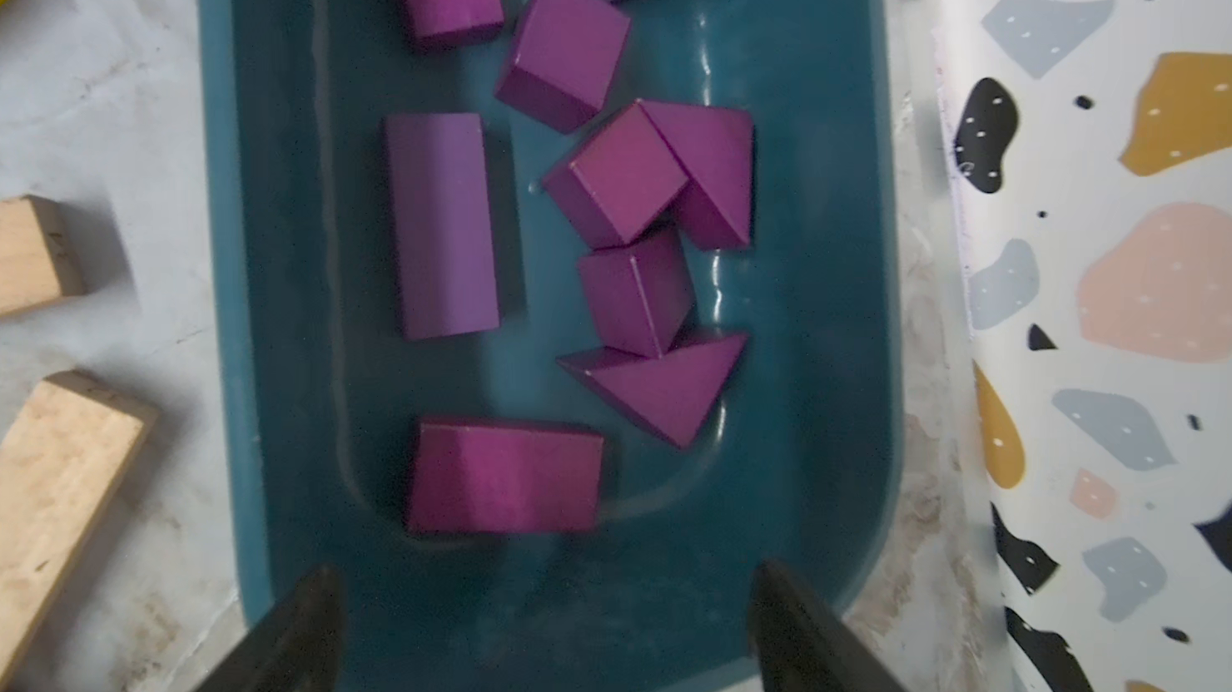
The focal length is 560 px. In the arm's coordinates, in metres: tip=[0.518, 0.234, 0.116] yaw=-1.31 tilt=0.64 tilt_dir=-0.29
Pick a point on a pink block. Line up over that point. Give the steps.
Pink block: at (503, 476)
Going straight down, the gripper lands at: (461, 474)
Offset right in the picture ≈ 0.013 m
Offset up in the picture ≈ -0.001 m
Picture right, in the arm's axes = (cos(yaw), sin(yaw)) = (cos(-1.31), sin(-1.31)) = (0.258, -0.966)
Picture up, in the arm's axes = (-sin(yaw), cos(yaw)) = (0.966, 0.258)
Move = offset right × picture right + offset up × picture up = 0.013 × (0.258, -0.966) + (-0.001) × (0.966, 0.258) = (0.002, -0.013) m
Goal = tip + move = (0.518, 0.234) + (0.002, -0.013) = (0.520, 0.221) m
Distance to move = √(0.002² + (-0.013)²) = 0.013 m
Lined up before moving (within 0.02 m)? 0.013 < 0.02, so yes
